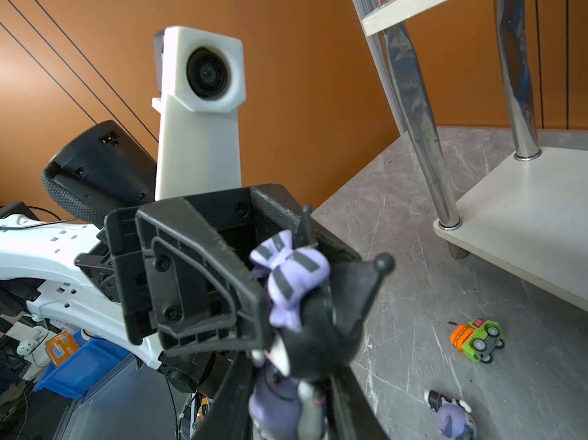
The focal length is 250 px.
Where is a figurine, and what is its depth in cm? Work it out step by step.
Location: (456, 424)
Endpoints: (437, 421), (469, 406)
Apparent size = √((469 − 437)² + (421 − 406)²) = 35 px
Real size ≈ 3.7 cm
Depth = focal length × real size ÷ apparent size = 250 × 3.7 ÷ 35 = 26.4 cm
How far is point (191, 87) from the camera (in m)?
0.12
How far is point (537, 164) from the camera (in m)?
0.36
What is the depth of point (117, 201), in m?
0.18
